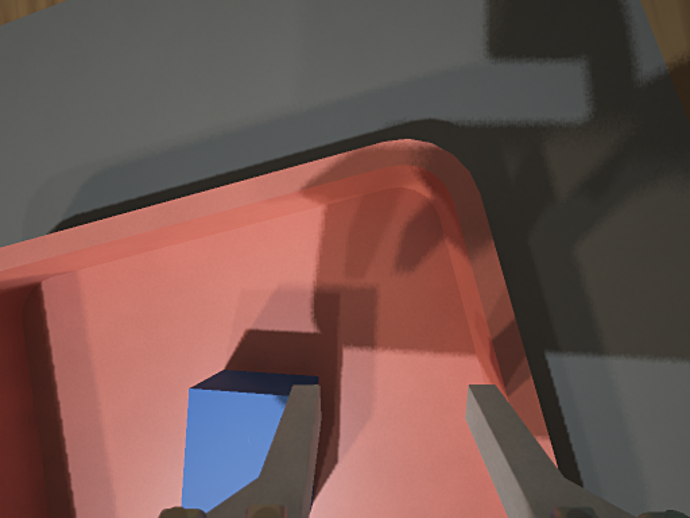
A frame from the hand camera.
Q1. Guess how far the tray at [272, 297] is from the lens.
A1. 12.9cm.

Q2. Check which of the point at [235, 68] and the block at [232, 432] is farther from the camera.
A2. The point at [235, 68].

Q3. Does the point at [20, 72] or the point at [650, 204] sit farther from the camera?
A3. The point at [20, 72].

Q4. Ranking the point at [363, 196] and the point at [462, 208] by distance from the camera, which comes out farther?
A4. The point at [363, 196].

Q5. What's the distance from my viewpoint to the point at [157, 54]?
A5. 14.5cm.

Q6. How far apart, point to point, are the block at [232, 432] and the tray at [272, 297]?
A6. 4.7cm.

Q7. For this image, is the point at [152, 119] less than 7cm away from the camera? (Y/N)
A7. N.

